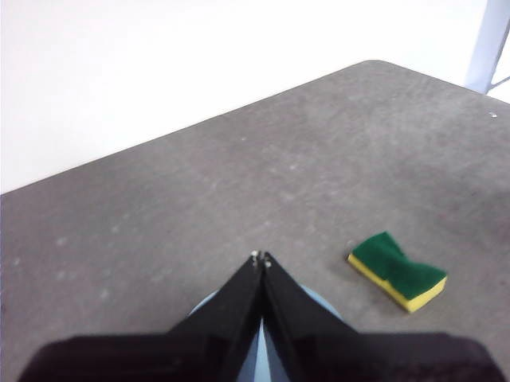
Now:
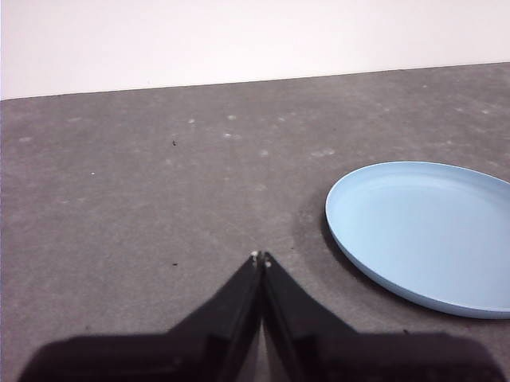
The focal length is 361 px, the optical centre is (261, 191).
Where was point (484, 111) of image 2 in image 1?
[292, 167]
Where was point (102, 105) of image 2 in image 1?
out of view
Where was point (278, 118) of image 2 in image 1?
[111, 230]
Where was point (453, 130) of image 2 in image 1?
[268, 202]
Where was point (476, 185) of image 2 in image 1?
hidden
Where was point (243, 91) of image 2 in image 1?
[67, 191]
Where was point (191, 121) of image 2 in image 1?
[15, 264]
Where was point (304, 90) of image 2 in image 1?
[133, 172]
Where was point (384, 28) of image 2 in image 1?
[194, 85]
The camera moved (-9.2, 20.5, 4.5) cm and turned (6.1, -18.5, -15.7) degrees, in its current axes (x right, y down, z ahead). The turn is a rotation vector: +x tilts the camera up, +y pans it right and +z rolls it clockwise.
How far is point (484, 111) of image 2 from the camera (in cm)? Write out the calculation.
In image 1: (292, 167)
Lens distortion: small
Corrected for the turn = (292, 167) rotated by (-6.1, 18.5, 15.7) degrees = (416, 232)
Shift in y = 232 − 111 = 121 px
Pixels from centre = 232 − 191 = 41 px
Depth = (focal length × move down − pixels from centre × move ahead) / shift = (361 × 20.5 − 41 × 4.5) / 121 = (7400.5 − 184.5) / 121 = 7216 / 121 = 59.6 cm
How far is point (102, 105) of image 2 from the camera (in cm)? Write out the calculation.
In image 1: out of view, so can't triangulate
Depth by eye ≈ 64.6 cm
